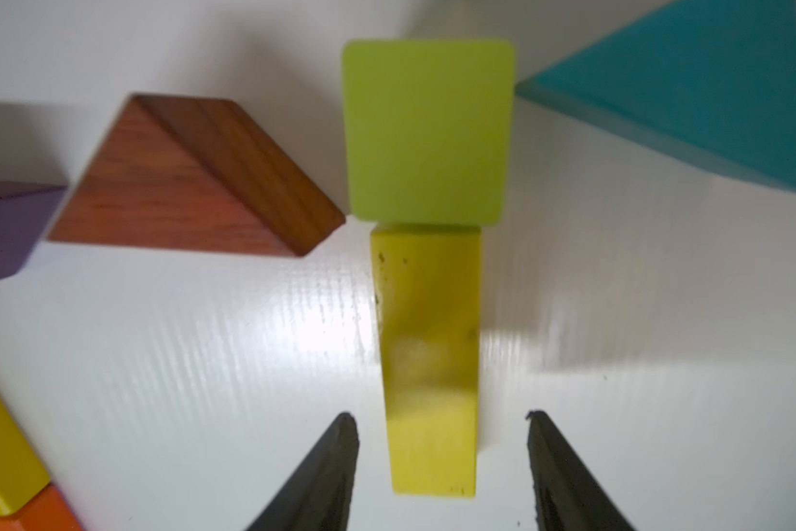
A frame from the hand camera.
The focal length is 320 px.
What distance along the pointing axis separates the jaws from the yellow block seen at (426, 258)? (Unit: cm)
0.8
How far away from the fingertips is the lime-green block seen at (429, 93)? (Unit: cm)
8.5
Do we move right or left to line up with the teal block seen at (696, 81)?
right
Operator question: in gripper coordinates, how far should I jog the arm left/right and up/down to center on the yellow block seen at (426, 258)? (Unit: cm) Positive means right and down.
[-0.3, -5.0]
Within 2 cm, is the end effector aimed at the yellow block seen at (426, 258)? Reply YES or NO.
NO
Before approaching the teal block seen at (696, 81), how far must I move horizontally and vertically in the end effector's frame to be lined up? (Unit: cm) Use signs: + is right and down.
[4.9, -8.7]
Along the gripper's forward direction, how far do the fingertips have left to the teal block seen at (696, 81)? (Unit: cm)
0.7
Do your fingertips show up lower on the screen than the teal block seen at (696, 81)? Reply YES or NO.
YES
